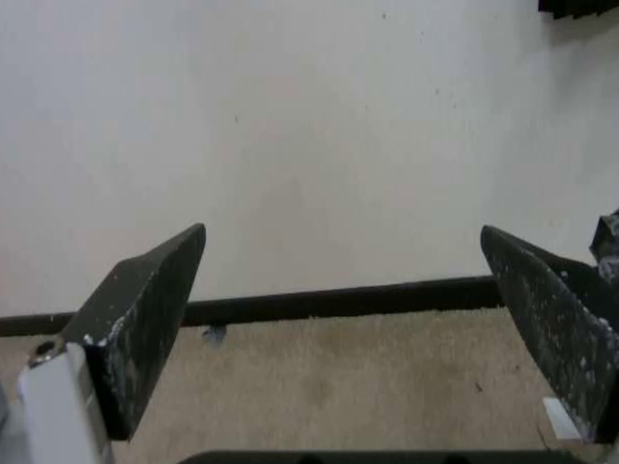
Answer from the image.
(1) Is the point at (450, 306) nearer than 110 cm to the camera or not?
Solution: Yes.
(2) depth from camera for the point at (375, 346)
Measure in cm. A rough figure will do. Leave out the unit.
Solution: 65
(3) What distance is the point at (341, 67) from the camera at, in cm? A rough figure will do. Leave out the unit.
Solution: 54
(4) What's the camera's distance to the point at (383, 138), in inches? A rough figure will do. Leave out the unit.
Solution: 22
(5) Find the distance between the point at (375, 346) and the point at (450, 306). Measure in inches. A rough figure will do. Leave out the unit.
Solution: 6
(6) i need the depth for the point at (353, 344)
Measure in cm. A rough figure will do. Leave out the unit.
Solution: 67
